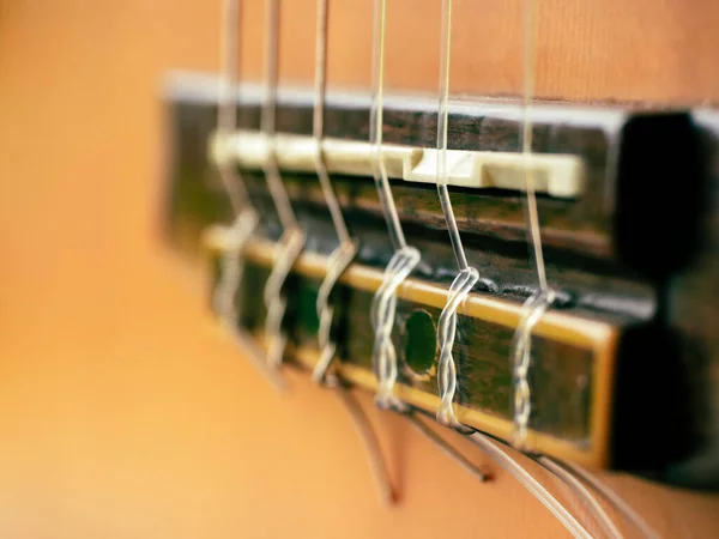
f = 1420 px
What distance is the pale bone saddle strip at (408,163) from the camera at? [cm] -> approx. 20.6 cm
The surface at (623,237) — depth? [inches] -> approx. 6.8 in
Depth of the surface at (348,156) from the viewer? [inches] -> approx. 8.8 in
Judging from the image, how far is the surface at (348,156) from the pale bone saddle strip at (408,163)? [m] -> approx. 0.020 m
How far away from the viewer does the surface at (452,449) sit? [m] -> approx. 0.217 m
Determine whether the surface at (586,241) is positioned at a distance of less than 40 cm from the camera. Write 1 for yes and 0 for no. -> 1
